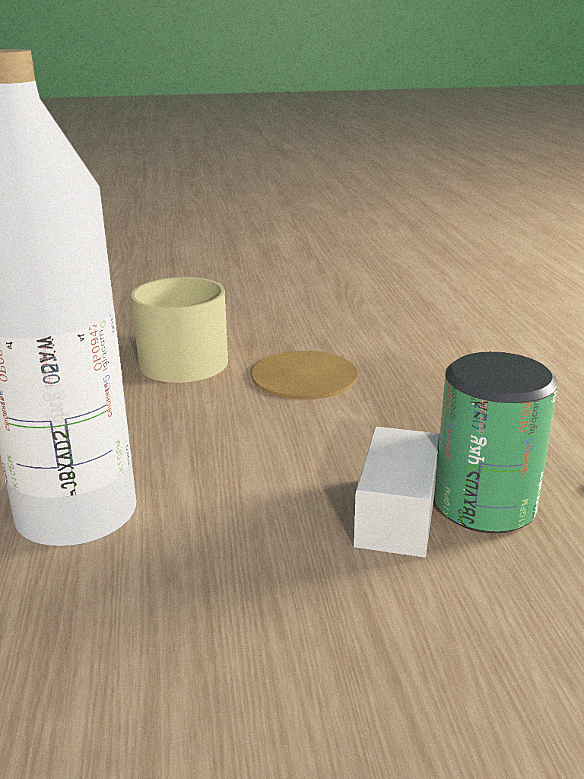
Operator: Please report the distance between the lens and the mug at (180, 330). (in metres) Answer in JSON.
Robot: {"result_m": 0.741}
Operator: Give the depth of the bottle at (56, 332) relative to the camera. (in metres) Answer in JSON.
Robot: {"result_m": 0.470}
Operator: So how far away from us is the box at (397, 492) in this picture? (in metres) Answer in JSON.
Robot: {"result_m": 0.509}
